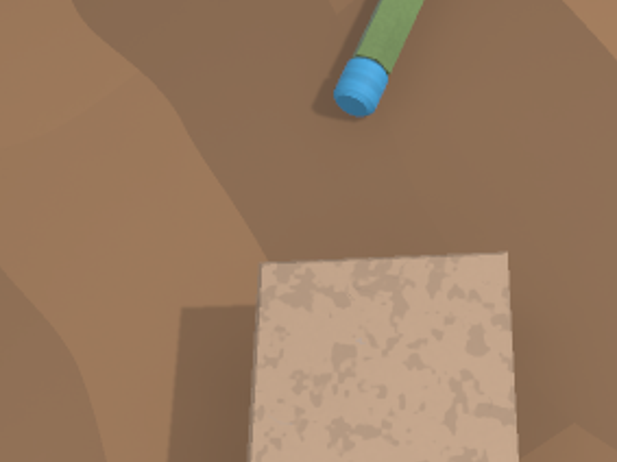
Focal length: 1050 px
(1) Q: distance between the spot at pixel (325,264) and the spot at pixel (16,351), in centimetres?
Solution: 6.1 cm.
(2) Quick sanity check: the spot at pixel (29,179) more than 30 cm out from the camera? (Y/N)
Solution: N.
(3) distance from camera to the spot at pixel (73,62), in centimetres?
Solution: 21.3 cm.
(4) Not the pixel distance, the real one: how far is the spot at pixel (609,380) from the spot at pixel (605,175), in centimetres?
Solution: 3.8 cm.
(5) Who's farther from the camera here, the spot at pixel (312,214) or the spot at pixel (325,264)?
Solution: The spot at pixel (312,214).
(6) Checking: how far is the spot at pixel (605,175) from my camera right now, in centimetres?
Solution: 18.3 cm.
